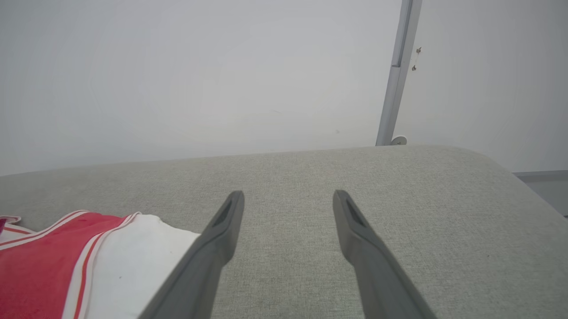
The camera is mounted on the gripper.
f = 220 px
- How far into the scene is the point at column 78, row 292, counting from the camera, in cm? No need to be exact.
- Looks like 18 cm.
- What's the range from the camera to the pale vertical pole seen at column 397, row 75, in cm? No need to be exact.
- Around 53 cm.
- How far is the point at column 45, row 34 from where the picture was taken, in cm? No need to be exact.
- The camera is 40 cm from the point at column 45, row 34.
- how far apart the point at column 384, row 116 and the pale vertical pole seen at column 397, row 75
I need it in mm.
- Approximately 100 mm.
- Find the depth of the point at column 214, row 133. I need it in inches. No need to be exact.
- Estimated at 21 in.
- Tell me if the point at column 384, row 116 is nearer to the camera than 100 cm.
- yep
